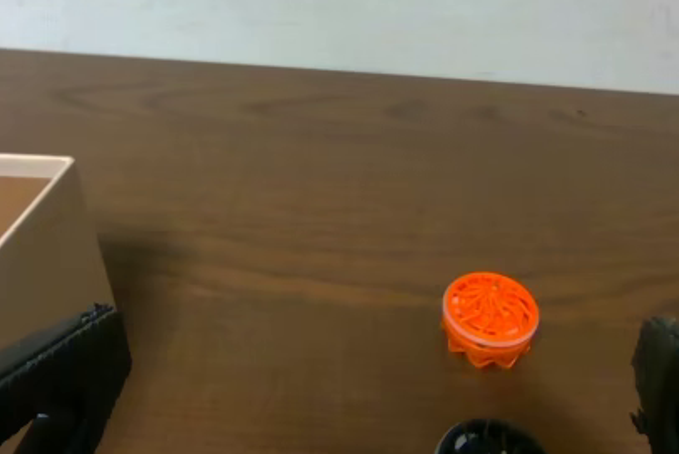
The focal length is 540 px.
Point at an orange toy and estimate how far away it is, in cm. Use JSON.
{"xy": [490, 319], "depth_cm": 28.8}
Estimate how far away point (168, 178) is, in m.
0.423
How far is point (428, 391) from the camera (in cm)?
27.6
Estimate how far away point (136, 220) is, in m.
0.377
